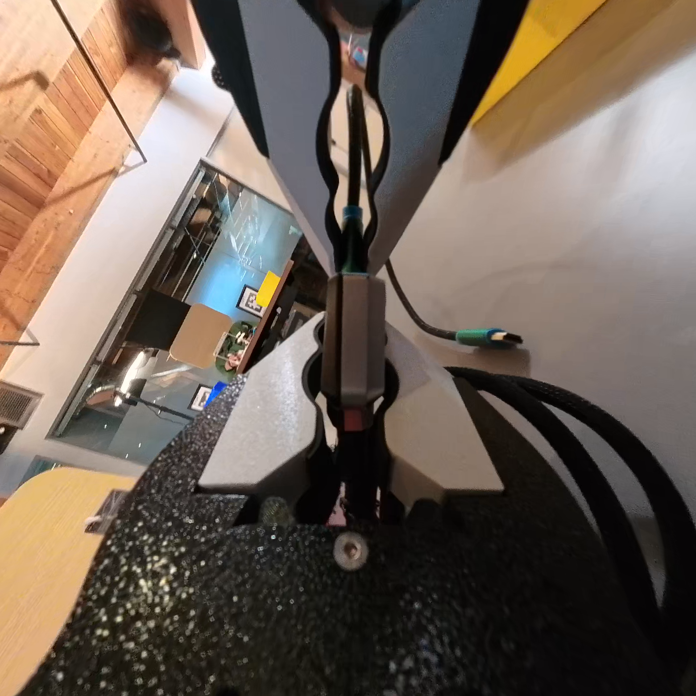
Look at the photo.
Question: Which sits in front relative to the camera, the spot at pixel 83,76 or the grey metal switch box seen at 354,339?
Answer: The grey metal switch box seen at 354,339 is closer.

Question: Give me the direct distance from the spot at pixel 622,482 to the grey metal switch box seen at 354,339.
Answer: Estimated: 11 centimetres.

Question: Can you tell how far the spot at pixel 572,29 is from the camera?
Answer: Looks like 25 centimetres.

